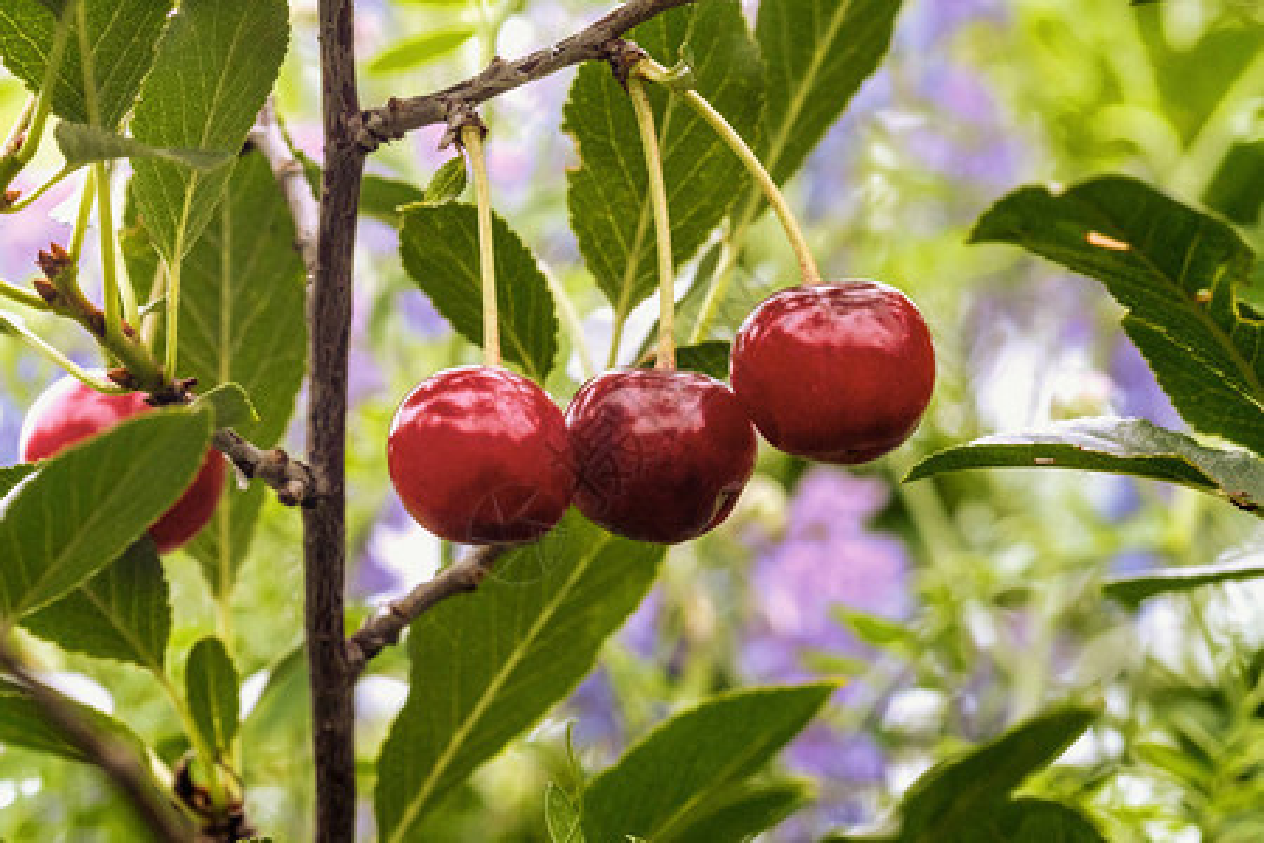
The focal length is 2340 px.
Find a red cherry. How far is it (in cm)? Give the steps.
Pixel: (105, 414)
Endpoints: (40, 397), (214, 512)
Size in pixels = sqrt((214 - 40)**2 + (512 - 397)**2) = 209 px
Actual size ~ 2.3 cm
Depth = focal length * actual size / size in pixels = 2340 * 2.3 / 209 = 25.8 cm
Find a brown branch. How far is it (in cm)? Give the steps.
Pixel: (290, 181)
Endpoints: (265, 105), (310, 276)
Size in pixels = sqrt((310 - 265)**2 + (276 - 105)**2) = 177 px
Actual size ~ 2.0 cm
Depth = focal length * actual size / size in pixels = 2340 * 2.0 / 177 = 26.4 cm
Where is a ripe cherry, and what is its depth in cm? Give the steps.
Pixel: (835, 369)
Endpoints: (734, 369), (933, 369)
Size in pixels = 933 - 734 = 199 px
Actual size ~ 1.9 cm
Depth = focal length * actual size / size in pixels = 2340 * 1.9 / 199 = 22.3 cm
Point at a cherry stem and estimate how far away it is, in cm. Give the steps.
Pixel: (658, 223)
Endpoints: (639, 77), (672, 366)
Size in pixels = sqrt((672 - 639)**2 + (366 - 77)**2) = 291 px
Actual size ~ 2.9 cm
Depth = focal length * actual size / size in pixels = 2340 * 2.9 / 291 = 23.3 cm
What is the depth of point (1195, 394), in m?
0.228
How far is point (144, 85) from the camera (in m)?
0.219
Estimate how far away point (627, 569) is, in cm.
26.2
